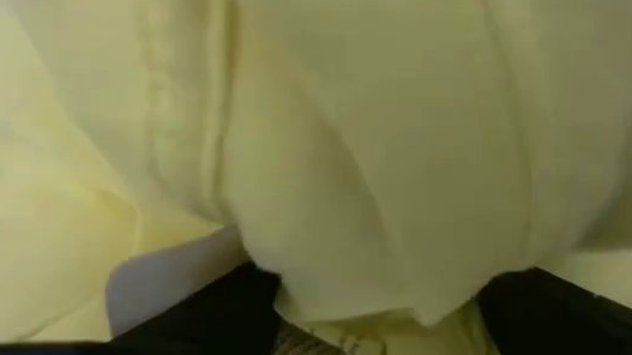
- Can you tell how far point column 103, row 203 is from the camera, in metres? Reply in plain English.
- The distance from the camera to point column 103, row 203 is 0.114 metres.
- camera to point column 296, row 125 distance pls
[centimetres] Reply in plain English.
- The camera sees point column 296, row 125 at a depth of 8.9 centimetres.
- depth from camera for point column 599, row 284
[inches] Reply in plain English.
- In camera coordinates, point column 599, row 284 has a depth of 4.0 inches.
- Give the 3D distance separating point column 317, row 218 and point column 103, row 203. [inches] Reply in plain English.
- The Euclidean distance from point column 317, row 218 to point column 103, row 203 measures 2.6 inches.
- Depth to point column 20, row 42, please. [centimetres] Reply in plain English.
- The range from the camera to point column 20, row 42 is 10.6 centimetres.
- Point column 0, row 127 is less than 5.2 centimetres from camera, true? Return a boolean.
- false
